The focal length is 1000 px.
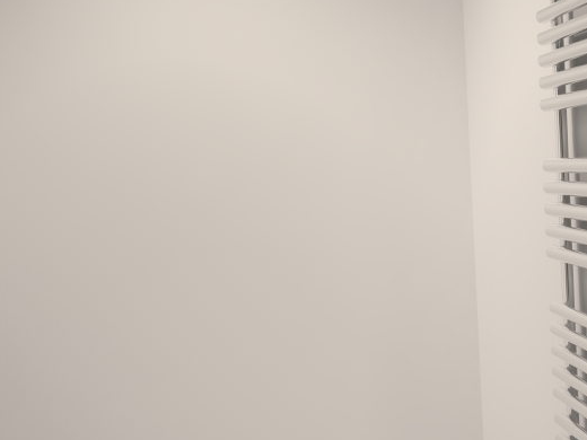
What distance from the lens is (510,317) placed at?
1974 mm

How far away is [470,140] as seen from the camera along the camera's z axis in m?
2.21

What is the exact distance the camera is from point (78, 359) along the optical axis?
7.17 feet

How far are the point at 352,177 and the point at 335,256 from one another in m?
0.18

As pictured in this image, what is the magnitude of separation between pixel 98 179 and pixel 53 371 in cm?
42

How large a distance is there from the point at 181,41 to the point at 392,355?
2.71 feet

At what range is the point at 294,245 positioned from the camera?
7.24ft

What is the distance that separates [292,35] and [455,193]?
1.64ft

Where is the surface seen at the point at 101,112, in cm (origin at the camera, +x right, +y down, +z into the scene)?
(-40, -23, 216)

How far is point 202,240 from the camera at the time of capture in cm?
219

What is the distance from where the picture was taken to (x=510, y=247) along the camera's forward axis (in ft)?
6.38

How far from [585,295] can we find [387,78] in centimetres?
82

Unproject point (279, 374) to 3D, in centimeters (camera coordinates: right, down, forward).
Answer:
(-3, 34, 222)

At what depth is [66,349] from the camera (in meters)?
2.18

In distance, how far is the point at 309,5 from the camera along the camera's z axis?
2.18 m

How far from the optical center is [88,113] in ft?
7.09

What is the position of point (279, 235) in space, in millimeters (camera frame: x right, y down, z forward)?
(-30, 33, 2203)

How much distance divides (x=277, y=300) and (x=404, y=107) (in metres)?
0.51
